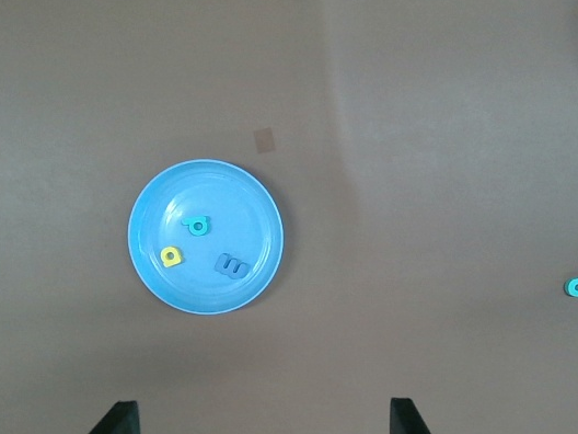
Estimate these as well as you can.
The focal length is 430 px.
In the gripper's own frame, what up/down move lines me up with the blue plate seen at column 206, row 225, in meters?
Shift 0.056 meters up.

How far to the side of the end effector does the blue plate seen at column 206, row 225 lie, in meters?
0.104 meters left, roughly.

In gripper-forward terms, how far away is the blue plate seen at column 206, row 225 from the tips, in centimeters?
About 39.6 centimeters, forward only.

